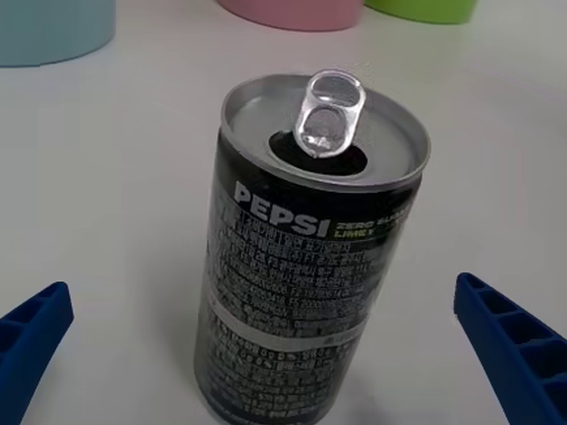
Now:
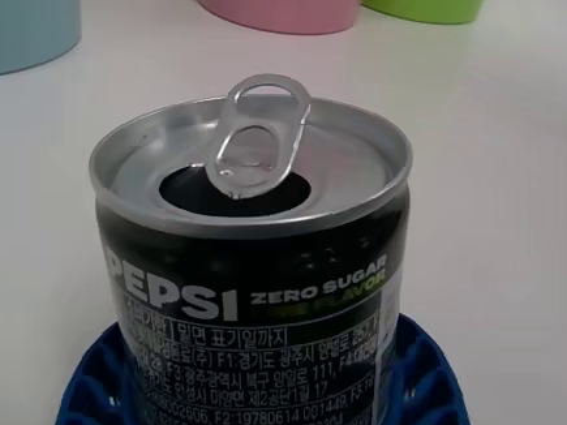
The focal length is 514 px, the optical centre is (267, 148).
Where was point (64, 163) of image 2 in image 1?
[116, 136]
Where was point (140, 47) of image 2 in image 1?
[169, 42]
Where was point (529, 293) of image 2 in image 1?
[503, 243]
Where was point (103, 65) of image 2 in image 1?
[139, 57]
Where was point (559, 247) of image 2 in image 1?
[531, 209]
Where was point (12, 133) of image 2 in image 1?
[69, 112]
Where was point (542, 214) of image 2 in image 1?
[519, 184]
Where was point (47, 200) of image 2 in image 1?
[106, 164]
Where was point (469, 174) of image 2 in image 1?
[458, 151]
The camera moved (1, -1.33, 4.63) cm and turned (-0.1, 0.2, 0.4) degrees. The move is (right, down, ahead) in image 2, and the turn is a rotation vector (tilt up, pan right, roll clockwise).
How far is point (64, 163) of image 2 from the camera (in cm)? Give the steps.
In image 1: (116, 136)
Lens distortion: small
Without the rotation = (116, 136) rotated by (0.1, -0.2, -0.4) degrees = (114, 136)
Shift in x = 114 - 64 = 50 px
Pixels from centre = 114 - 267 = -153 px
Depth = (focal length × move right - pixels from centre × move ahead) / shift = (514 × 1 - (-153) × 4.63) / 50 = (514 - (-708.39)) / 50 = 1222.39 / 50 = 24.4 cm
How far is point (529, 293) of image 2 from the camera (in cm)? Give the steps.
In image 1: (503, 243)
Lens distortion: small
Without the rotation = (503, 243) rotated by (0.1, -0.2, -0.4) degrees = (501, 240)
Shift in y = 240 - 293 = -53 px
Pixels from centre = 240 - 148 = 92 px
Depth = (focal length × move down - pixels from centre × move ahead) / shift = (514 × (-1.33) - 92 × 4.63) / (-53) = (-683.62 - 425.96) / (-53) = -1109.58 / (-53) = 20.9 cm
